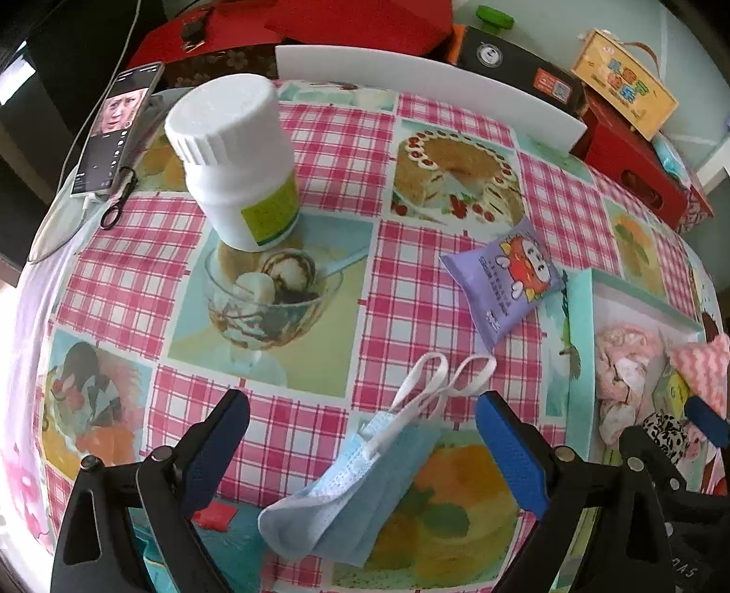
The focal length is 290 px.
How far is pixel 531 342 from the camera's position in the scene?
167 millimetres

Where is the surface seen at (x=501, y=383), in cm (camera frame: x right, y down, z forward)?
(8.3, 5.2, 15.6)

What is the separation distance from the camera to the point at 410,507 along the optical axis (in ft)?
0.41

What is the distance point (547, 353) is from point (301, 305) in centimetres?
16.3

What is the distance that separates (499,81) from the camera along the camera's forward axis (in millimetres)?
241

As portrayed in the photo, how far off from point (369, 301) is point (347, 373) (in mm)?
43

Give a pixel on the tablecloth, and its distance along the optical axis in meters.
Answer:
[315,144], 0.209 meters

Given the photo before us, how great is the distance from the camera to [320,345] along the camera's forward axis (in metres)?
0.16

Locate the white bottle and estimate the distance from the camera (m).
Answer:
[239,163], 0.103 m

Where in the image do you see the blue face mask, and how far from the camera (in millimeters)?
[357, 485], 107 millimeters

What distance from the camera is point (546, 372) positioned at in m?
0.16

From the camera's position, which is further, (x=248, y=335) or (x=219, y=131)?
(x=248, y=335)

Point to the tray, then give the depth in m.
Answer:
[579,348], 0.153 m

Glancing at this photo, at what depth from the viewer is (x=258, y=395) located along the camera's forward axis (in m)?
0.14

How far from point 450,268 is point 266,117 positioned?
12.5cm

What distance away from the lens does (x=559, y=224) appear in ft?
0.69

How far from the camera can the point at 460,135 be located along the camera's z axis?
0.23 m

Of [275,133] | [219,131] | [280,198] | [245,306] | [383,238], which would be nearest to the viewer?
[219,131]

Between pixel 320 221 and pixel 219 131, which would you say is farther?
pixel 320 221

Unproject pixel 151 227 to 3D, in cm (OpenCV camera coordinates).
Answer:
(-16.2, -5.6, 17.3)

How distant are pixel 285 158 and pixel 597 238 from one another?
277 mm

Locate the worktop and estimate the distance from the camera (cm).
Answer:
(286, 442), 13.5 cm
